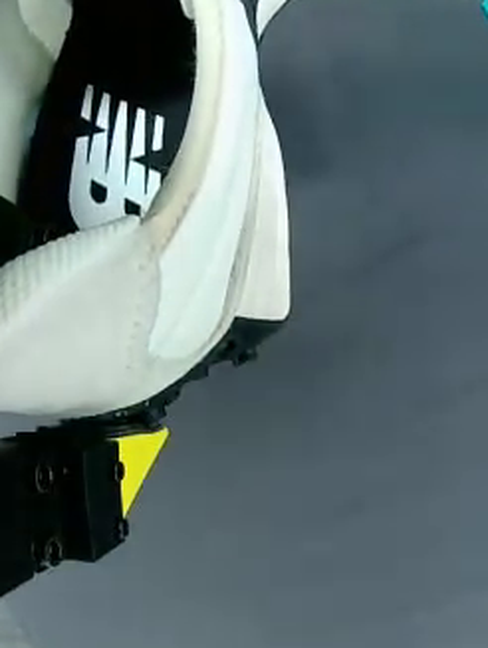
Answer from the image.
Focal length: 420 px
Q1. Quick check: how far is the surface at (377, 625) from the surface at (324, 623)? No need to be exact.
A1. 7 centimeters.

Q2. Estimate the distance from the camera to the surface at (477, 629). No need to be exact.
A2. 38 centimeters.

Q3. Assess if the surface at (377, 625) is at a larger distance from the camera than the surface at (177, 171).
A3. Yes.

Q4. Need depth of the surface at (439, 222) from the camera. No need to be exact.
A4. 42 centimeters.

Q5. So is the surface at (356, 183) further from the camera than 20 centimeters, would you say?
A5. Yes.

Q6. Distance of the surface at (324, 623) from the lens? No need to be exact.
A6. 41 centimeters.

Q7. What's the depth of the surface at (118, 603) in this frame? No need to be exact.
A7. 44 centimeters.

